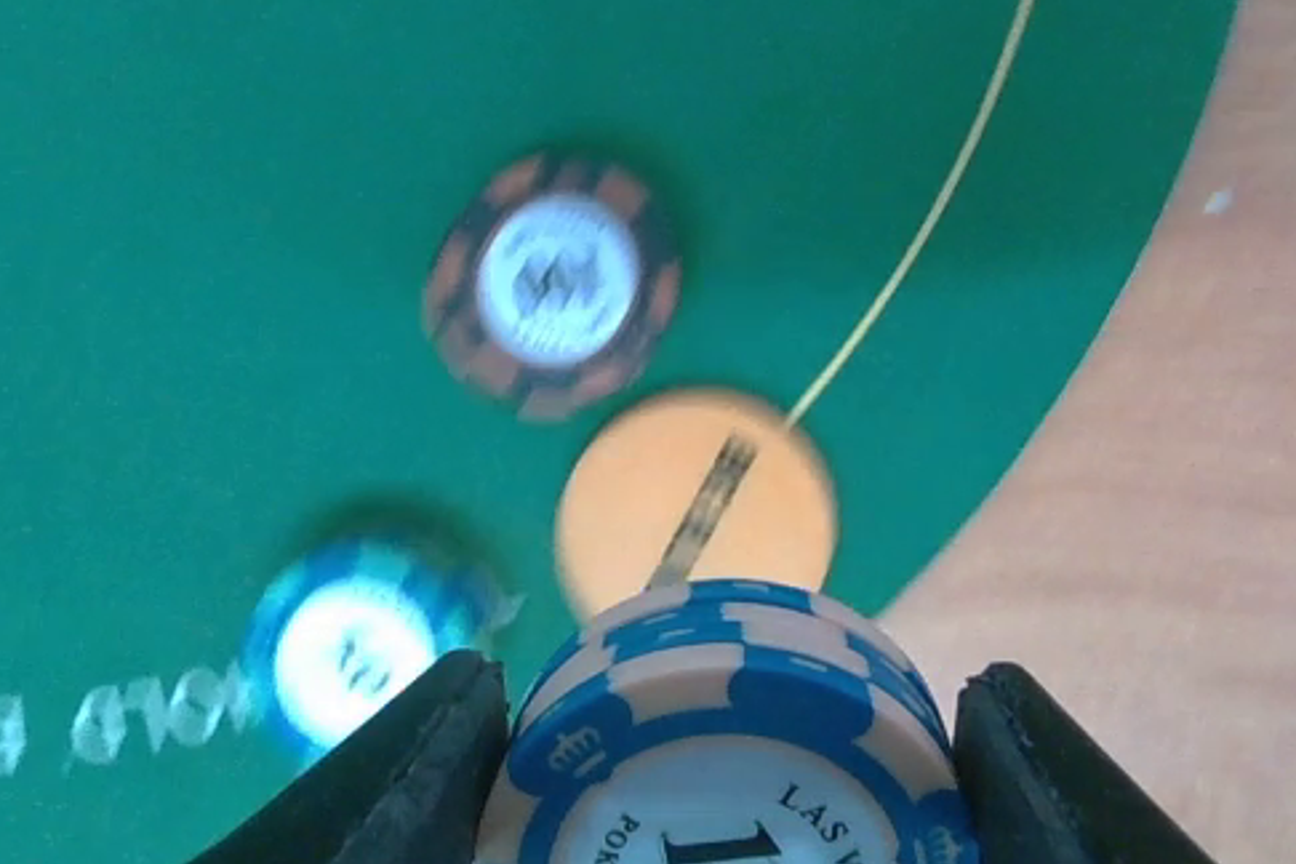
- If you cropped inward from the left edge of this photo, which would be cut off first, the orange button disc or the teal chip located at (x=366, y=646)?
(a) the orange button disc (b) the teal chip
- b
- From the camera's view, the orange button disc is on which side of the teal chip located at (x=366, y=646): right or left?
(a) left (b) right
- b
- If the items were listed from top to bottom as they appear in the image, would the brown chip located at (x=553, y=281) come after the teal chip located at (x=366, y=646)?
(a) no (b) yes
- a
